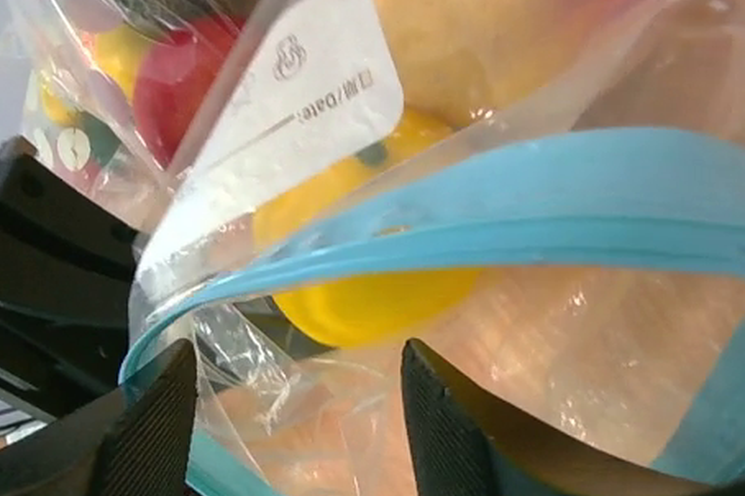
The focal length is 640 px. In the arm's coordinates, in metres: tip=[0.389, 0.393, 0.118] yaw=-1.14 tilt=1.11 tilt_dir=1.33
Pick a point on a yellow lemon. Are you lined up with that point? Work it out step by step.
Yellow lemon: at (361, 311)
Going straight down, the gripper lands at: (565, 286)
Gap right in the picture ≈ -0.018 m
Gap up in the picture ≈ -0.001 m
Picture right, in the arm's axes = (cos(yaw), sin(yaw)) = (cos(-1.14), sin(-1.14)) = (0.418, -0.909)
Picture up, in the arm's axes = (-sin(yaw), cos(yaw)) = (0.909, 0.418)
Move = gap right * picture right + gap up * picture up = -0.018 * (0.418, -0.909) + (-0.001) * (0.909, 0.418) = (-0.008, 0.016) m
Goal = tip + move = (0.389, 0.393) + (-0.008, 0.016) = (0.381, 0.409) m
Length of the move = sqrt((-0.008)^2 + 0.016^2) = 0.018 m
Lined up (within 0.02 m)? 0.018 < 0.02, so yes
